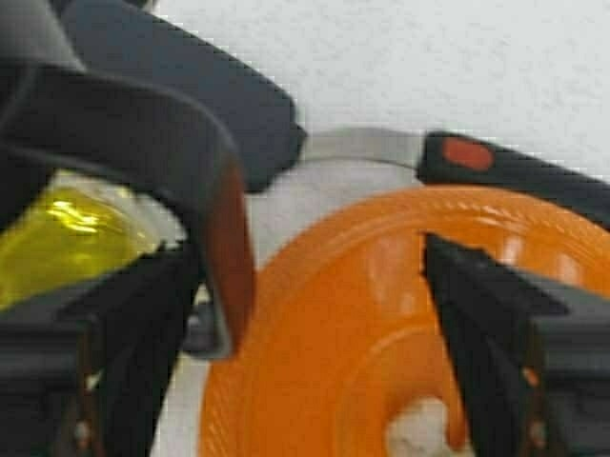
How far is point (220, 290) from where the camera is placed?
5.22 inches

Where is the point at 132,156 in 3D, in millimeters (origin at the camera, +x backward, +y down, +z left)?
(-97, -9, 32)

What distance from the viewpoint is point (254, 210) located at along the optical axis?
26.0 cm

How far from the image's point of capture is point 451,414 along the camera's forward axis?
0.724 feet

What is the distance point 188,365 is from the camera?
23.3 centimetres

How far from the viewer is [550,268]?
0.23m

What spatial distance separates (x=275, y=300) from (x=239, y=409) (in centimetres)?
3.8

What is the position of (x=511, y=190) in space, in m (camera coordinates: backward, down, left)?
(-0.241, -0.009, -0.070)

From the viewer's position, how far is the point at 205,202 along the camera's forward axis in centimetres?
10.3

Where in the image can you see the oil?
(67, 229)

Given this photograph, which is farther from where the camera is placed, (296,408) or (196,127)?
(296,408)

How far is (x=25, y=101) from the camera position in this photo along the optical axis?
3.98 inches

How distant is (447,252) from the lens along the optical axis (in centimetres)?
12.1

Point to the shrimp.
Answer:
(419,428)

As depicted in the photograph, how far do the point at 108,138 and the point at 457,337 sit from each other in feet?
0.24

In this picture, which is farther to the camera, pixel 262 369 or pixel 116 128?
pixel 262 369
